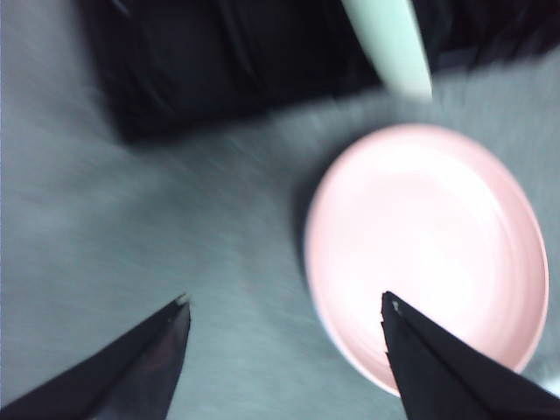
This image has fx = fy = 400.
**What depth would a depth sensor at the camera report for the pink plate at 429,249? A rough figure will do. Don't use digits.**
thirty-three centimetres

**Check whether the distance from the camera to pixel 65,191 exceeds 13 centimetres. Reply YES or NO.**
YES

**Could you check if pixel 299,24 is closer to the camera than 16 centimetres? Reply YES or NO.**
NO

**depth of pixel 423,321
A rough figure will do. Don't use digits.**
ten centimetres

**How far is pixel 199,183 from where the picture was taken? A rough figure will do. Don't use digits.**
thirty centimetres

**How far does pixel 532,148 lie from the point of view of this shot? A rough figure will do. Don't use digits.**
thirty-seven centimetres

